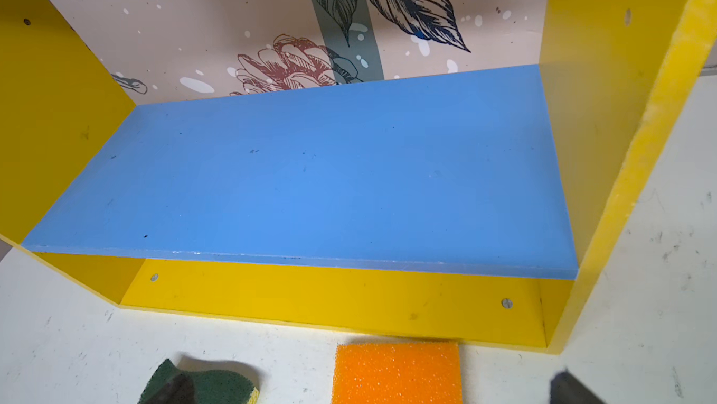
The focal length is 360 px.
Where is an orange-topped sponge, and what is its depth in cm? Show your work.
Position in the image: (397, 384)
Edge pixels: (333, 388), (461, 391)
Apparent size = √((461 - 333)² + (391 - 388)²) = 128 px
Actual size ≈ 11.2 cm
Depth = focal length × actual size / apparent size = 360 × 11.2 / 128 = 31.5 cm
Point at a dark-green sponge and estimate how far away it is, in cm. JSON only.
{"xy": [224, 391], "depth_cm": 33.9}
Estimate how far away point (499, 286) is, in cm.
35.1
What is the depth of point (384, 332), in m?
0.352
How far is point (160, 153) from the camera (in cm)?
38.9
